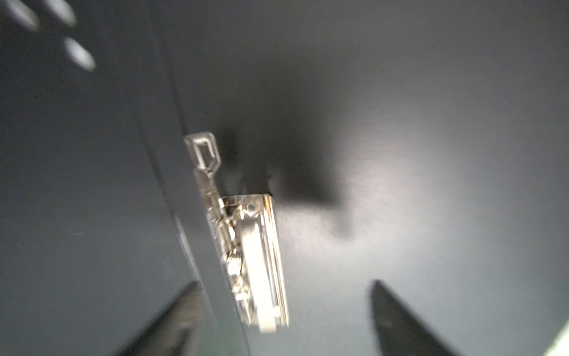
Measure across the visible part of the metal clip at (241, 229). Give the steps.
Physical size ≈ 3.5 cm
Opposite edges: (215, 238), (274, 220)
Apparent size = √((274 − 215)² + (238 − 220)²) = 62 px
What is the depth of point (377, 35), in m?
0.07
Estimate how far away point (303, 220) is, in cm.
10.7
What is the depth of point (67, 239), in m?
0.12
